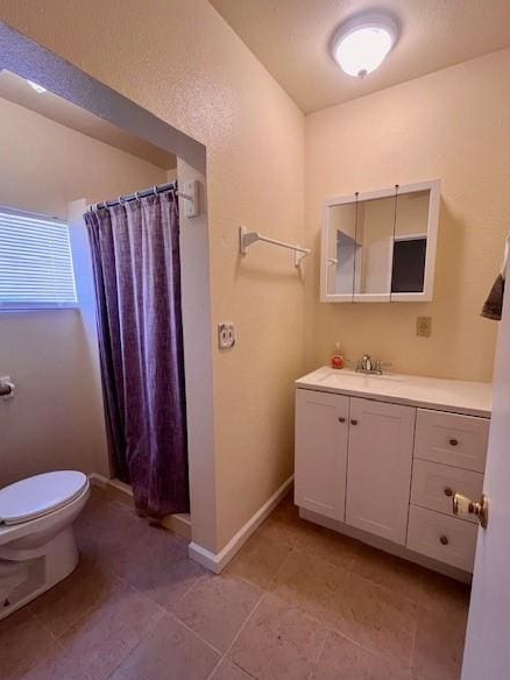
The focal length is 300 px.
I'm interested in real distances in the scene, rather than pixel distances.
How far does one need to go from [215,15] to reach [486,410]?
6.41ft

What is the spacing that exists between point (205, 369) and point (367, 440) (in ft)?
2.95

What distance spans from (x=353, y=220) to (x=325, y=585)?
6.47 feet

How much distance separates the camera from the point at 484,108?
5.02 ft

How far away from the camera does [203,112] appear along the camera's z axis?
122cm

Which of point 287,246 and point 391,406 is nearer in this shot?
point 391,406

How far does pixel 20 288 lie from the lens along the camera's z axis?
5.96 feet

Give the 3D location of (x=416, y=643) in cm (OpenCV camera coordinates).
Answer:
(64, 120, 115)

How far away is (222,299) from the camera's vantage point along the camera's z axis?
4.59 ft

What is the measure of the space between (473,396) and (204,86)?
178 centimetres

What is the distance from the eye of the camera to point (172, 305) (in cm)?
159

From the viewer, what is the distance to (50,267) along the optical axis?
197 cm

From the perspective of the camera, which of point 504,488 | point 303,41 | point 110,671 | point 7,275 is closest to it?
point 504,488

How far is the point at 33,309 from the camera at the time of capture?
1.87 meters

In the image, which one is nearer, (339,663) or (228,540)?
(339,663)

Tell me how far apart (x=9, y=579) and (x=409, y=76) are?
3.14 metres

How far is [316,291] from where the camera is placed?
2120 mm

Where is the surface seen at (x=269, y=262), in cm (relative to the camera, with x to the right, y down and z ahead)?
(8, -44, 174)

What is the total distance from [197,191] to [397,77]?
1329 millimetres

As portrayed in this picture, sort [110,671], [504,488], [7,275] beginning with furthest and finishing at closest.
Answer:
[7,275]
[110,671]
[504,488]

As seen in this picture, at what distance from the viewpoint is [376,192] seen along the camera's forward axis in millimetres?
1738

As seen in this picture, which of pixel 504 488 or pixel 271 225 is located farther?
pixel 271 225

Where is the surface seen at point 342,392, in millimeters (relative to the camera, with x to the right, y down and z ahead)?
(460, 280, 1564)
